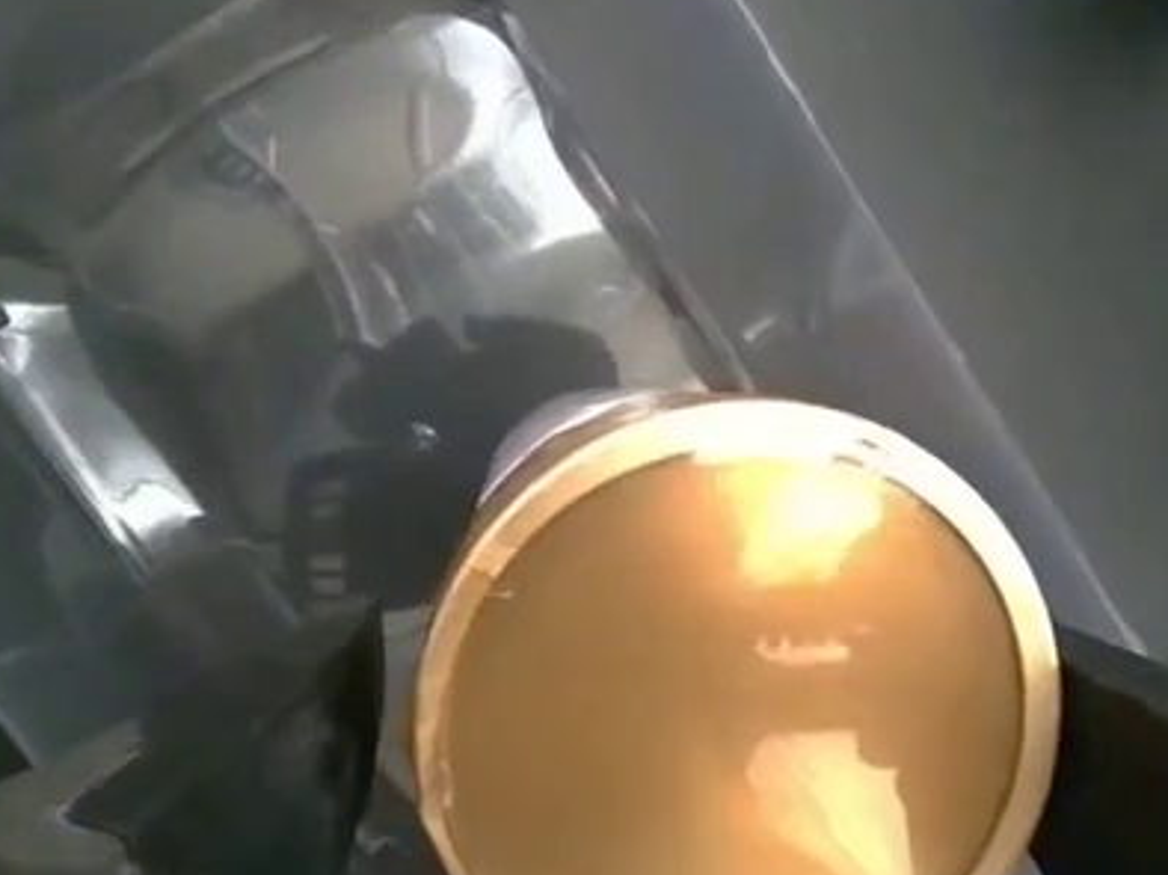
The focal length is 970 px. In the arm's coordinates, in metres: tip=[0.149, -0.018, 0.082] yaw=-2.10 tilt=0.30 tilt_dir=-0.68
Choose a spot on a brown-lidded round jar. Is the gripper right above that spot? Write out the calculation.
Brown-lidded round jar: at (733, 695)
Spot straight below the gripper: (676, 641)
Gap right in the picture: about 0.002 m
Gap up in the picture: about 0.001 m
Picture right, in the arm's axes = (cos(yaw), sin(yaw)) = (cos(-2.10), sin(-2.10)) = (-0.505, -0.863)
Picture up, in the arm's axes = (-sin(yaw), cos(yaw)) = (0.863, -0.505)
Move = gap right * picture right + gap up * picture up = 0.002 * (-0.505, -0.863) + 0.001 * (0.863, -0.505) = (0.000, -0.002) m
New position = tip + move = (0.149, -0.018) + (0.000, -0.002) = (0.149, -0.020) m
Distance to move = sqrt(0.000^2 + (-0.002)^2) = 0.002 m
Lined up (within 0.02 m)? 0.002 < 0.02, so yes
